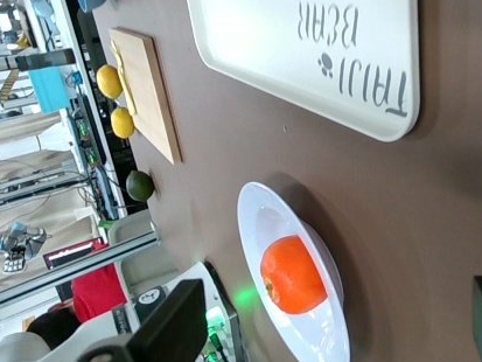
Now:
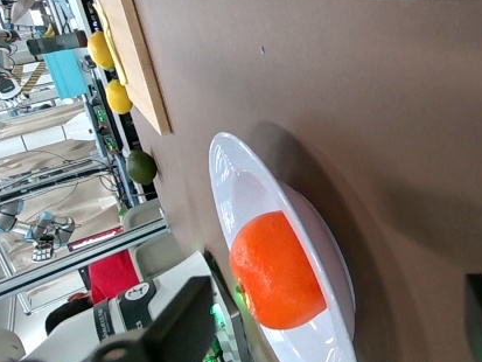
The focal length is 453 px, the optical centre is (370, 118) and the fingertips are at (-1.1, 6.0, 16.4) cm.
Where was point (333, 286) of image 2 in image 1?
[334, 285]
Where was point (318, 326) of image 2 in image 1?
[315, 314]
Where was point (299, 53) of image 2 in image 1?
[313, 139]
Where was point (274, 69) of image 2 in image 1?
[293, 143]
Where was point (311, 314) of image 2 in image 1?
[314, 304]
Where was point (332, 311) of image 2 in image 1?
[332, 302]
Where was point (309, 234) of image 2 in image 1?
[319, 251]
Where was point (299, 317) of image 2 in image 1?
[307, 306]
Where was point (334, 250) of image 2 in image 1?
[331, 262]
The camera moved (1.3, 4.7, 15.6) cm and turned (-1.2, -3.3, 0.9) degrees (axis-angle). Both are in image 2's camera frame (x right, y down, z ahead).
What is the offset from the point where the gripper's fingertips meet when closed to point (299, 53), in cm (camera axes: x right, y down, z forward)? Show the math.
Same point in image 1: (313, 139)
Lens distortion: small
Without the rotation = (313, 139) rotated by (1.2, 3.3, -0.9) degrees = (340, 130)
Parallax in y = 130 − 53 = 77 px
Pixels from centre = 130 − 118 = 12 px
Depth = (focal length × move down − pixels from centre × move ahead) / parallax = (453 × 4.7 − 12 × 15.6) / 77 = (2129.1 − 187.2) / 77 = 1941.9 / 77 = 25.2 cm
Right of the camera = (x − centre x) × depth / focal length = (299 − 370) × 25.2 / 453 = -3.9 cm
Down from the camera = (y − centre y) × depth / focal length = (53 − 118) × 25.2 / 453 = -3.6 cm
From the fingertips = (right, down, depth) − fingertips = (-3.9, -3.6, 25.2) − (-1.1, 6.0, 16.4) = (-2.8, -9.6, 8.8) cm
Between the fingers? no
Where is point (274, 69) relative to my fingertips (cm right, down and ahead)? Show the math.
Same point in image 1: (293, 143)
Lens distortion: small
Without the rotation = (293, 143) rotated by (1.2, 3.3, -0.9) degrees = (320, 134)
Parallax in y = 134 − 69 = 65 px
Pixels from centre = 134 − 118 = 16 px
Depth = (focal length × move down − pixels from centre × move ahead) / parallax = (453 × 4.7 − 16 × 15.6) / 65 = (2129.1 − 249.6) / 65 = 1879.5 / 65 = 28.9 cm
Right of the camera = (x − centre x) × depth / focal length = (274 − 370) × 28.9 / 453 = -6.1 cm
Down from the camera = (y − centre y) × depth / focal length = (69 − 118) × 28.9 / 453 = -3.1 cm
From the fingertips = (right, down, depth) − fingertips = (-6.1, -3.1, 28.9) − (-1.1, 6.0, 16.4) = (-5.0, -9.1, 12.5) cm
Between the fingers? no
